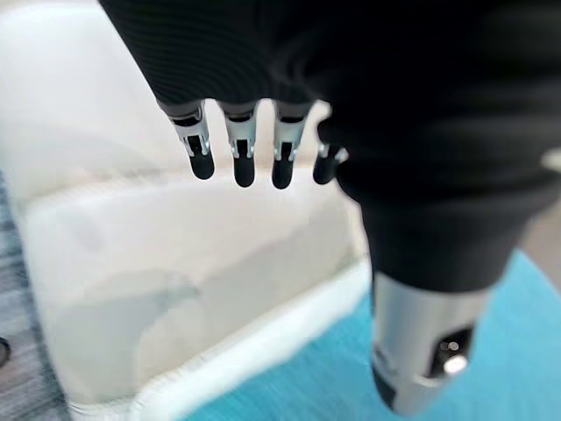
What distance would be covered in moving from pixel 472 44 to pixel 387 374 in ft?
0.268

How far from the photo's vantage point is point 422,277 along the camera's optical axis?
6.1 cm

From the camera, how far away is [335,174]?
0.229 ft

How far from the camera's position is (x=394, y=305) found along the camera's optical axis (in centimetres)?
7.0

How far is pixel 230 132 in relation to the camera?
0.144 metres

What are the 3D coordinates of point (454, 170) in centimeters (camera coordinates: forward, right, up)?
(5.0, 3.1, 1.0)

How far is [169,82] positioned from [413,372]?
0.356 feet

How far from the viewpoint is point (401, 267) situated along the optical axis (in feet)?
0.208

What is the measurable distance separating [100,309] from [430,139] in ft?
0.815

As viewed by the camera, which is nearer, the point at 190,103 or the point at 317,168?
the point at 190,103

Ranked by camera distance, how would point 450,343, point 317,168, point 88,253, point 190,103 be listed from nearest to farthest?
point 450,343
point 190,103
point 317,168
point 88,253

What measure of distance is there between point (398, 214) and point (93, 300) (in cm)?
24.0

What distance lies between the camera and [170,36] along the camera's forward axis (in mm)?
66

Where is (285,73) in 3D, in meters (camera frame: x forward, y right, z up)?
(0.067, 0.000, 0.038)

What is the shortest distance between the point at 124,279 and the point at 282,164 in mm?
155

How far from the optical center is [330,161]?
0.489ft

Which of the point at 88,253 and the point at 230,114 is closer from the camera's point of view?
the point at 230,114

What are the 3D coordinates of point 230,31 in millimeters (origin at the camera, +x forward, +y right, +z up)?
(62, -13, 44)

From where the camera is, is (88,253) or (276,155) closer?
(276,155)

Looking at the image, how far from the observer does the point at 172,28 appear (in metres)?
0.063

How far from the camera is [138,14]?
6.1cm

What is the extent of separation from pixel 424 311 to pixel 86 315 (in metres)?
0.244

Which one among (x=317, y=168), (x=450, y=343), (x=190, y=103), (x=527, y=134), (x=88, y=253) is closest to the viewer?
(x=527, y=134)
